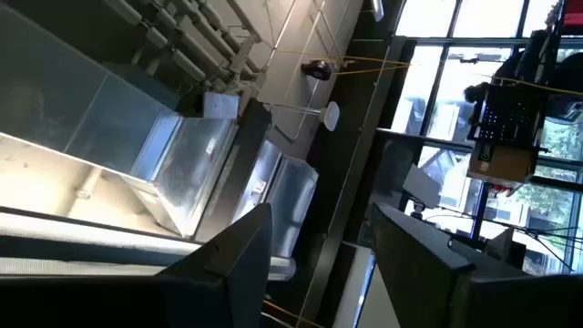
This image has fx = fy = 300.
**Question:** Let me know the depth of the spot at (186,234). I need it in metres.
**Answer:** It's about 2.12 m away.

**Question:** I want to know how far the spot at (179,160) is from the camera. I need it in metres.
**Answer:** Around 1.96 m.

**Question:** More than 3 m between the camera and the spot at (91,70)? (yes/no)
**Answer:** No.

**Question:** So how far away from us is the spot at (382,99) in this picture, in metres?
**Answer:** About 3.95 m from the camera.

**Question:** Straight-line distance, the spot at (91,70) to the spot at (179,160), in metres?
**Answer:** I'd say 0.72 m.

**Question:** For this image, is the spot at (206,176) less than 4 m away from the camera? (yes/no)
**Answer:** Yes.

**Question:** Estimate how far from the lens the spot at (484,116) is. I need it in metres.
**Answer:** I'd say 2.18 m.

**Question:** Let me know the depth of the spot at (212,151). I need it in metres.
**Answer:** The spot at (212,151) sits about 2.22 m away.

